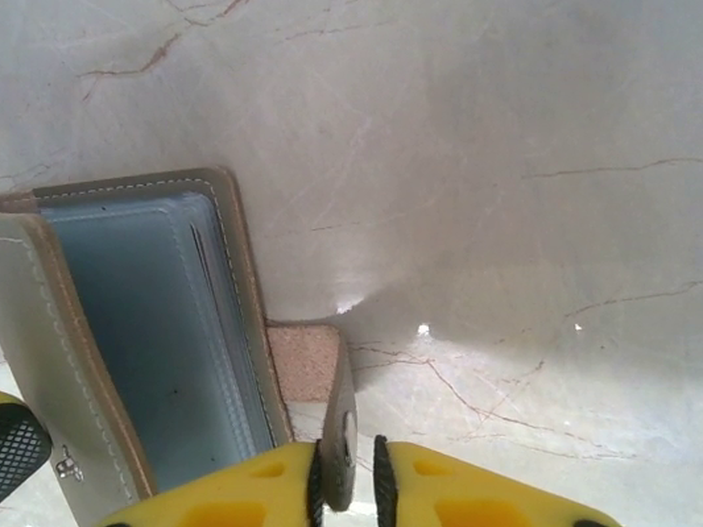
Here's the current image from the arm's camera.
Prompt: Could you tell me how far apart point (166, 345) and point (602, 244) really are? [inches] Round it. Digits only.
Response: 4

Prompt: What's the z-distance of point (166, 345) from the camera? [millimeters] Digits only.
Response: 116

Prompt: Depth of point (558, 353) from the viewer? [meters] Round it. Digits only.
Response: 0.11

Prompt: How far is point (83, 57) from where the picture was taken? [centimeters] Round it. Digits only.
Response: 12

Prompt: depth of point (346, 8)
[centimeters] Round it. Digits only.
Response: 10

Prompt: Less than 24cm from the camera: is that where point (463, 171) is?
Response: yes

